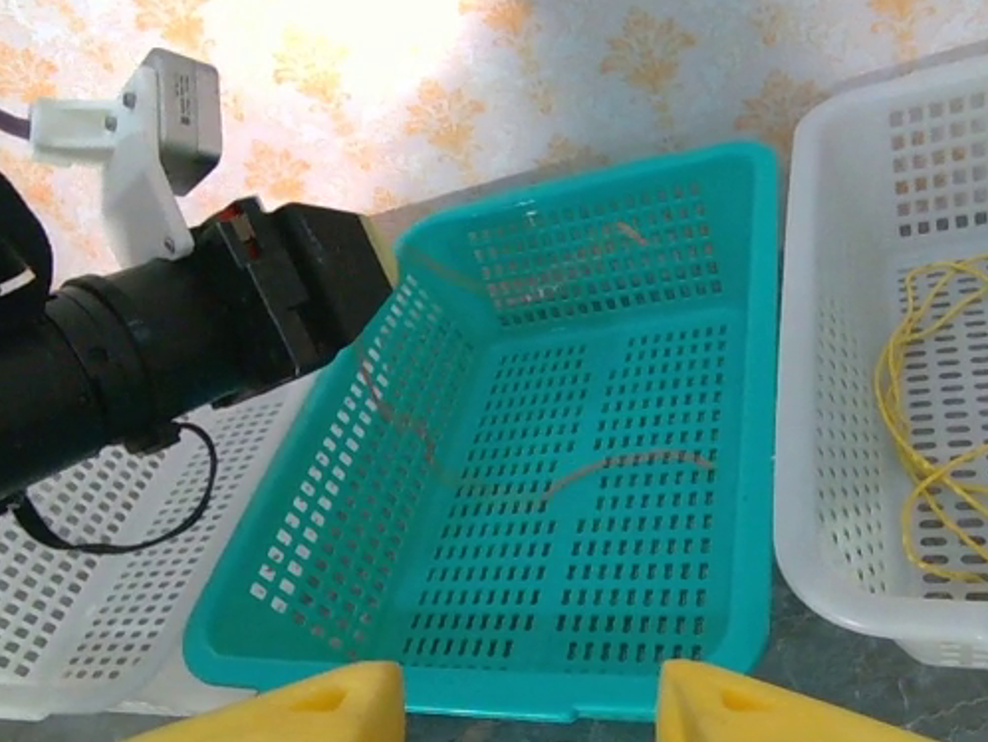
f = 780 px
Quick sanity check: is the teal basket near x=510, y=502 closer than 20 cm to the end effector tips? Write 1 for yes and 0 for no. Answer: 0
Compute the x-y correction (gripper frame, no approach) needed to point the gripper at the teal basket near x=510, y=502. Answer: left 1.2 cm, down 18.8 cm
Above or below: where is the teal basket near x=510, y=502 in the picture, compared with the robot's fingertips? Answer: above
